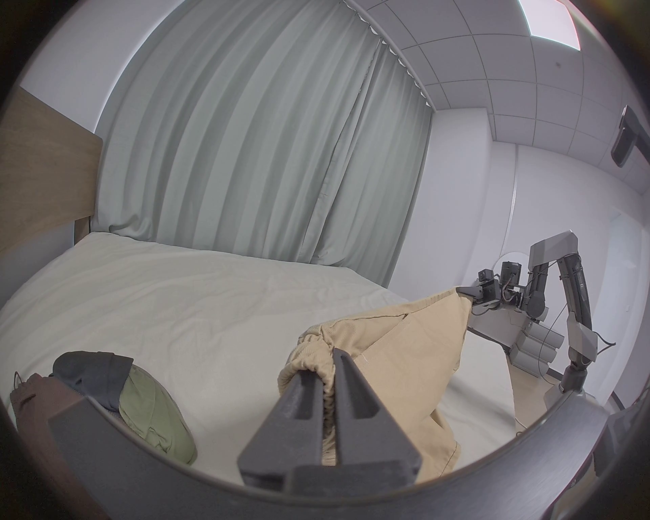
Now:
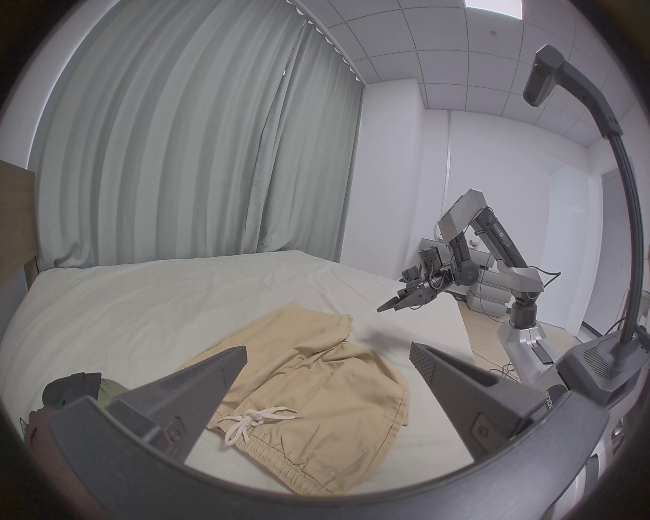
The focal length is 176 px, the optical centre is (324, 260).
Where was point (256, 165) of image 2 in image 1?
[325, 178]
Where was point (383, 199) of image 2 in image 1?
[443, 230]
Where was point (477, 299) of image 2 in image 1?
[522, 354]
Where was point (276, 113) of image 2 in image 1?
[349, 130]
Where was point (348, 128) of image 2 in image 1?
[416, 153]
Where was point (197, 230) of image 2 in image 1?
[258, 230]
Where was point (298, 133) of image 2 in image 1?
[368, 152]
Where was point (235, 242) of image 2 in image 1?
[291, 250]
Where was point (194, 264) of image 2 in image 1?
[249, 263]
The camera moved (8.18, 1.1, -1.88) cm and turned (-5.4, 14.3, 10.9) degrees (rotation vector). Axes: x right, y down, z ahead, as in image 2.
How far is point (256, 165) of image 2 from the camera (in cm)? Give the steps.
Match in image 1: (325, 178)
Lens distortion: too large to triangulate
Depth by eye: about 117.2 cm
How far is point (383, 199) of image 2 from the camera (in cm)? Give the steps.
Match in image 1: (443, 230)
Lens distortion: too large to triangulate
Depth by eye: about 211.4 cm
